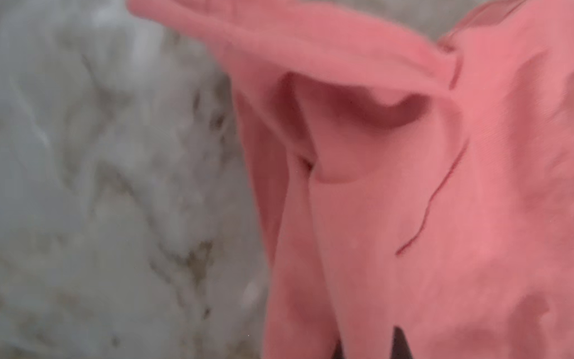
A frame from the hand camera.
### Work out how far the point at [12, 120] is from the camera's viewpoint.
approximately 13.7 centimeters

### Am I right that the point at [344, 324] is closer to the camera than the point at [209, 341], or not? Return a boolean.
true

### What is the distance between the camera and the point at [111, 141]?
approximately 14.0 centimeters

### Now find how far the point at [81, 283] is from the point at [111, 141].
approximately 4.1 centimeters

### distance camera the point at [81, 283]
approximately 13.3 centimeters

### Could you check if the point at [218, 336] is closer to the camera than 30 centimeters? Return a boolean.
true

### distance from camera to the point at [405, 331]?
approximately 13.8 centimeters

